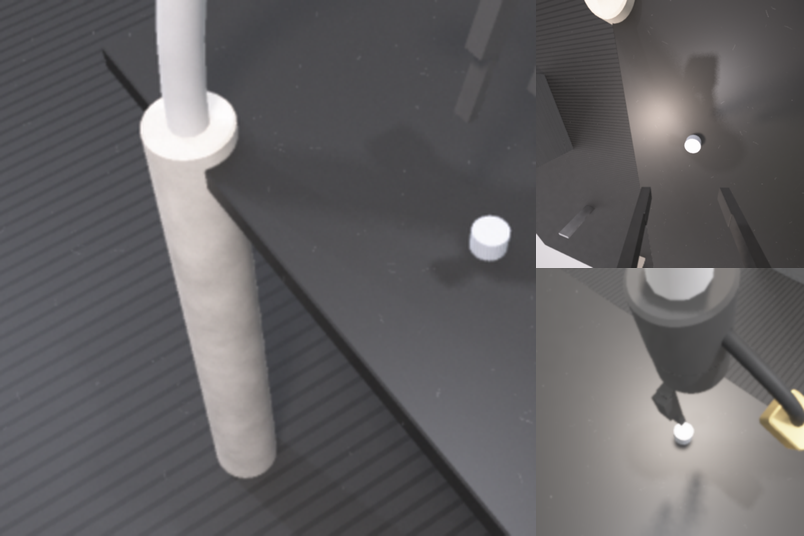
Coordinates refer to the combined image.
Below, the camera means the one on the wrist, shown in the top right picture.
The camera's distance to the cap near (693, 143) comes out to 24 cm.
From the lens, the spot at pixel (564, 60) is about 106 cm away.
Of the spot at pixel (769, 156) and the spot at pixel (612, 190), nearest the camera position is the spot at pixel (769, 156).
